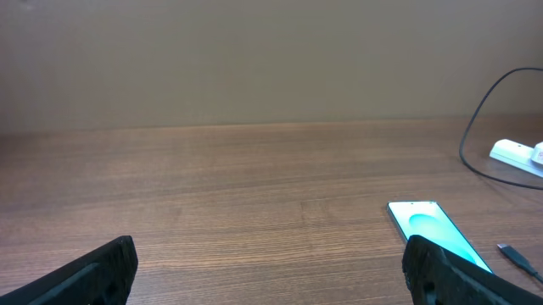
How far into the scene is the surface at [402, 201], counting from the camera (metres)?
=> Maybe 0.393 metres.
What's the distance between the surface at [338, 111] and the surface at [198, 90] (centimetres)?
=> It's about 32.3 centimetres.
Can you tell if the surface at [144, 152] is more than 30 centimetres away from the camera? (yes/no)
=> yes
